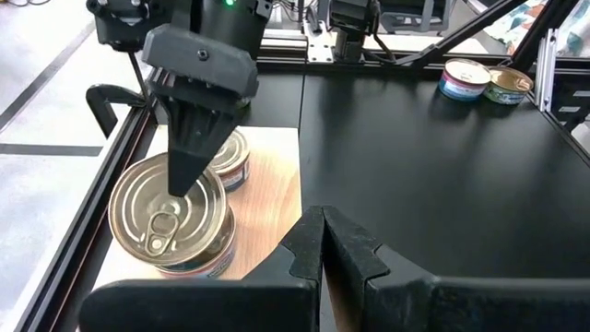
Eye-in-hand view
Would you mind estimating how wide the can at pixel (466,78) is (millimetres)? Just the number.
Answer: 78
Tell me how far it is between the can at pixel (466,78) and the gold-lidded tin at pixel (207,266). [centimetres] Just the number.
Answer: 55.1
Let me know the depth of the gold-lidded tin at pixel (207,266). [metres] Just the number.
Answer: 0.248
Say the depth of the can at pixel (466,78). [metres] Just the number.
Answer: 0.550
